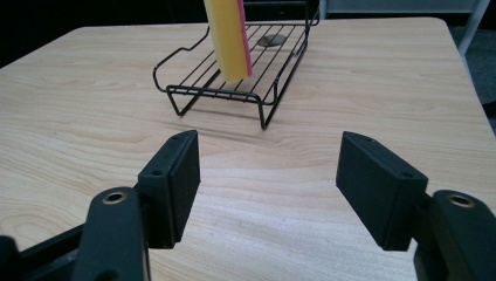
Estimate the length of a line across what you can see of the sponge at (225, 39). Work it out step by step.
True size ≈ 3.2 cm
Edge pixels: (214, 41), (246, 37)
Size in pixels = √((246 - 214)² + (41 - 37)²) = 32 px
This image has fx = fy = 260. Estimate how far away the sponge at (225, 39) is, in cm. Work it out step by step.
Distance = focal length × true size / size in pixels = 260 × 3.2 / 32 = 26.0 cm
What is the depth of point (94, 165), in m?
0.27
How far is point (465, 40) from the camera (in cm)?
130.5
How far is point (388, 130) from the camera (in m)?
0.24
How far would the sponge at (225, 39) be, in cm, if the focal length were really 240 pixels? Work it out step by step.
Distance = focal length × true size / size in pixels = 240 × 3.2 / 32 = 24.0 cm
